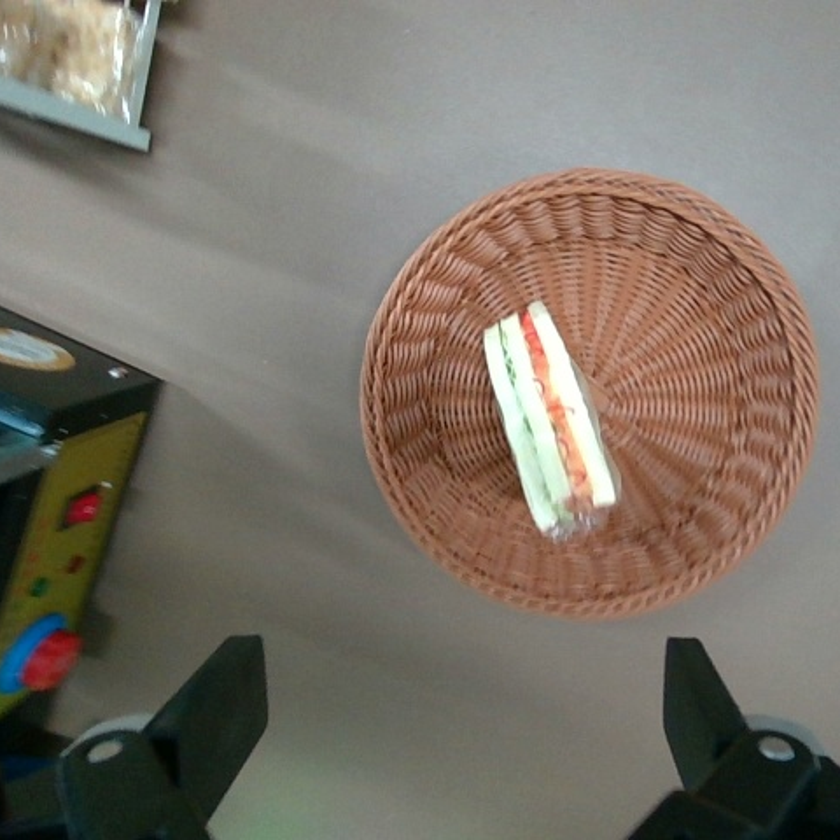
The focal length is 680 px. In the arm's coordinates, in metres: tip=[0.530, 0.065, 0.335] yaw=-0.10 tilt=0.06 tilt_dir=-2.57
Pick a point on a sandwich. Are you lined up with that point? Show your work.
Sandwich: pixel (552, 429)
Spot straight below the gripper: (515, 434)
Gap right in the image ≈ 0.022 m
Gap up in the image ≈ 0.004 m
Image right, in the arm's axes = (cos(yaw), sin(yaw)) = (cos(-0.10), sin(-0.10)) = (0.995, -0.100)
Image up, in the arm's axes = (-sin(yaw), cos(yaw)) = (0.100, 0.995)
Move = gap right · image right + gap up · image up = 0.022 · (0.995, -0.100) + 0.004 · (0.100, 0.995) = (0.022, 0.002) m
Target = tip + move = (0.530, 0.065) + (0.022, 0.002) = (0.552, 0.067) m
Distance to move = √(0.022² + 0.002²) = 0.022 m
Lined up (within 0.02 m)? 0.022 ≥ 0.02, so no
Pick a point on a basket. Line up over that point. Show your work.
Basket: pixel (727, 315)
Spot straight below the gripper: (515, 434)
Gap right in the image ≈ 0.141 m
Gap up in the image ≈ 0.065 m
Image right, in the arm's axes = (cos(yaw), sin(yaw)) = (cos(-0.10), sin(-0.10)) = (0.995, -0.100)
Image up, in the arm's axes = (-sin(yaw), cos(yaw)) = (0.100, 0.995)
Move = gap right · image right + gap up · image up = 0.141 · (0.995, -0.100) + 0.065 · (0.100, 0.995) = (0.147, 0.051) m
Target = tip + move = (0.530, 0.065) + (0.147, 0.051) = (0.677, 0.116) m
Distance to move = √(0.147² + 0.051²) = 0.156 m
Lined up to begin with (within 0.02 m)? 0.156 ≥ 0.02, so no
